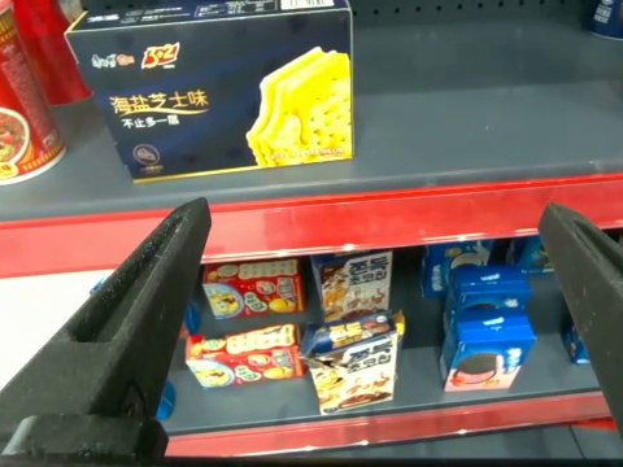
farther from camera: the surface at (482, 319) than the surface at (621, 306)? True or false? True.
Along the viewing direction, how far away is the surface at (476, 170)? 29.0 centimeters.
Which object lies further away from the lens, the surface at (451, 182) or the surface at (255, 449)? The surface at (255, 449).
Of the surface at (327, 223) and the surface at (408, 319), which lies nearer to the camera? The surface at (327, 223).
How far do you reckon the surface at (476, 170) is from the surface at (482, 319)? 29.0 centimeters.
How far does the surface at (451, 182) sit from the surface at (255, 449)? 49.7 centimeters.
